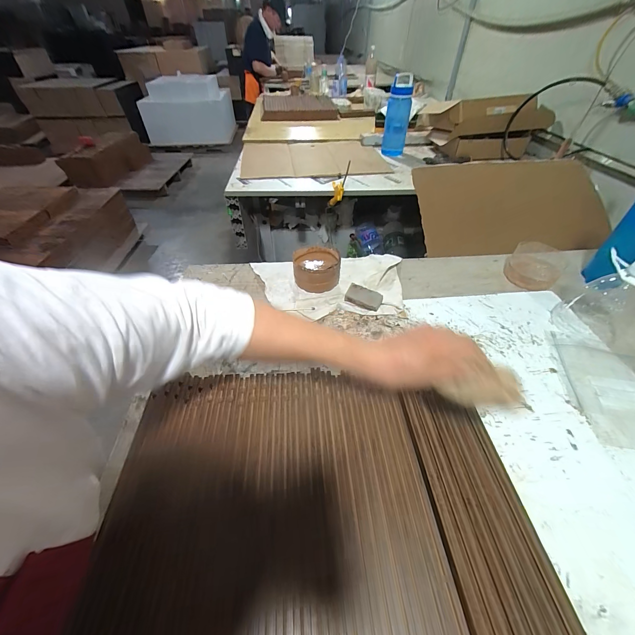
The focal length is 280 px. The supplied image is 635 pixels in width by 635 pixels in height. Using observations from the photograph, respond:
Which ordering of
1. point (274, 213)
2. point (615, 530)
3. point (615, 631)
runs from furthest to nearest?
point (274, 213) > point (615, 530) > point (615, 631)

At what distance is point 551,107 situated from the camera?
3.614ft

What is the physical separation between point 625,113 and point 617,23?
276 millimetres

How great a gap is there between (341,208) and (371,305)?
1.10 metres

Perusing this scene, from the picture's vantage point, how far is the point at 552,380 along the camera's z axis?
18.55 inches

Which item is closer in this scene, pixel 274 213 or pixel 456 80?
pixel 274 213

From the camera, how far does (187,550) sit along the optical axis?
27.2cm

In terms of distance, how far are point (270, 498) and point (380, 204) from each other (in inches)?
61.41

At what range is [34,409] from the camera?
0.18 m

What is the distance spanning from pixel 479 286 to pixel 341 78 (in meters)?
2.41

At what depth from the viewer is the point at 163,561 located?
0.26 metres

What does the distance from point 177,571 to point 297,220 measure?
151.7 cm

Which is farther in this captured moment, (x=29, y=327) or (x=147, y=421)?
(x=147, y=421)

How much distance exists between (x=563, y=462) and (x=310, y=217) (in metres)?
1.43

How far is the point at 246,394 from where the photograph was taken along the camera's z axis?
400 mm

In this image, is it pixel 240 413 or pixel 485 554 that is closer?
pixel 485 554

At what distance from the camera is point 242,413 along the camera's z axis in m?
0.38

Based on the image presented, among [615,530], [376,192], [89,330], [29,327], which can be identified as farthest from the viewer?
[376,192]

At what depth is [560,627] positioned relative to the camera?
25.0cm

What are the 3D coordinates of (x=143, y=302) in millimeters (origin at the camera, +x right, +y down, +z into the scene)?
(-145, -12, 235)

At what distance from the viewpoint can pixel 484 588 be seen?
26.2 cm

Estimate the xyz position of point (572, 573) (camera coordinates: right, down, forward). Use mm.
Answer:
(279, 279, 307)

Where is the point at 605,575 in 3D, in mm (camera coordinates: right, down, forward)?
(314, 281, 307)
